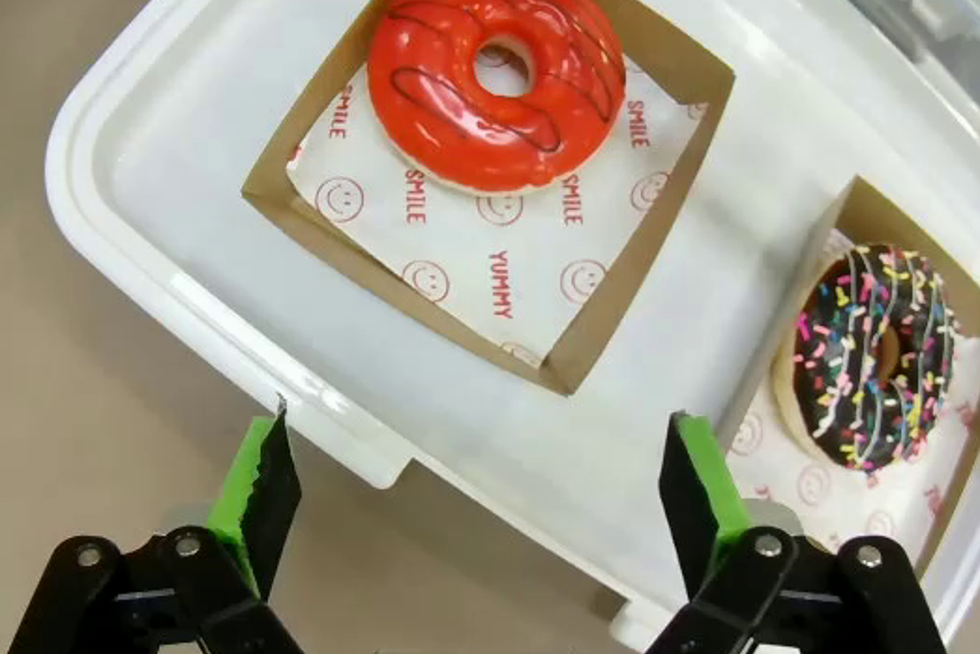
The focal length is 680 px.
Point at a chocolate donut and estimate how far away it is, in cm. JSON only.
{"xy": [864, 364], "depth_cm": 22.4}
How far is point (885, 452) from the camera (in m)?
0.23
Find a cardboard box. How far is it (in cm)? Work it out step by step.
Location: (694, 77)
Endpoints: (339, 43), (660, 243)
Apparent span = √((660 − 339)² + (243 − 43)²) = 378 px
Physical span ≈ 13.4 cm
Distance from the camera = focal length × physical span ÷ apparent span = 680 × 13.4 ÷ 378 = 24.1 cm
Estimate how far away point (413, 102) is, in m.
0.22
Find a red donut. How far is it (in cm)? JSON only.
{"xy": [486, 143], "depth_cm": 22.4}
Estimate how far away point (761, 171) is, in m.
0.27
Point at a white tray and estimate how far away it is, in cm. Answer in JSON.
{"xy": [160, 133], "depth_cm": 23.6}
